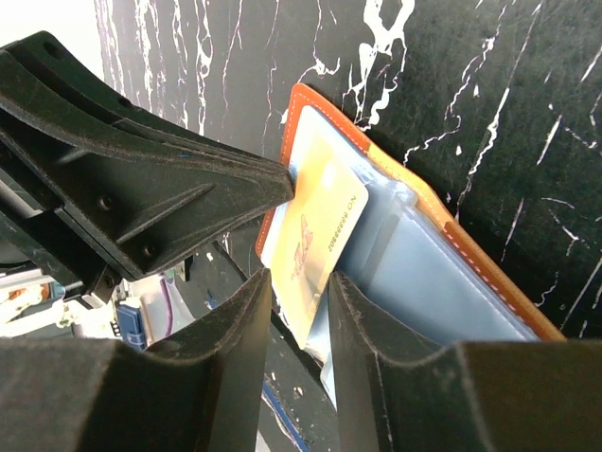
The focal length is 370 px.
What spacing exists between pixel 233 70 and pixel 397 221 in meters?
0.152

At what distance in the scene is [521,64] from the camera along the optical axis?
0.092 metres

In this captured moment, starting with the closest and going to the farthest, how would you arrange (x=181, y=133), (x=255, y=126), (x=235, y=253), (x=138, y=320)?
1. (x=181, y=133)
2. (x=255, y=126)
3. (x=235, y=253)
4. (x=138, y=320)

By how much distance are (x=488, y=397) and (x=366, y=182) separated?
100 mm

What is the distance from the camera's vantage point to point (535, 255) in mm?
99

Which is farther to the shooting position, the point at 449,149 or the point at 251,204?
the point at 251,204

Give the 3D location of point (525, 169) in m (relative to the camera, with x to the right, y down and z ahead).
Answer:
(0.059, -0.015, 0.096)

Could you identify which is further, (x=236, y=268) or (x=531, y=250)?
(x=236, y=268)

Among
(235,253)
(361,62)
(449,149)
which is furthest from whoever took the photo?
(235,253)

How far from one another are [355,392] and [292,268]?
105 millimetres

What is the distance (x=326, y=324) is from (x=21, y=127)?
0.136 m

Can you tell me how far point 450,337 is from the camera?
0.338 feet

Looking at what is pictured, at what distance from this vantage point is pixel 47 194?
137 millimetres

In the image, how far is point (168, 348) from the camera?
72 millimetres

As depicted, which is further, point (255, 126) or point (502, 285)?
point (255, 126)

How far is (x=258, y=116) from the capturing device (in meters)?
0.204

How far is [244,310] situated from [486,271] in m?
0.065

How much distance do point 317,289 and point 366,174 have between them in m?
0.051

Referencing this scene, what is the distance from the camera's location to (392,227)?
119 mm

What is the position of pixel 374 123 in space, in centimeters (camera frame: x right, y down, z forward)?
(2.7, -3.8, 13.7)

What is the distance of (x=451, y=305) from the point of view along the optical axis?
10.1 cm

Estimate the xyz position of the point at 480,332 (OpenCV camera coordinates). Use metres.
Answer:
(0.046, 0.027, 0.095)

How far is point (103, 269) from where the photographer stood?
0.536 ft
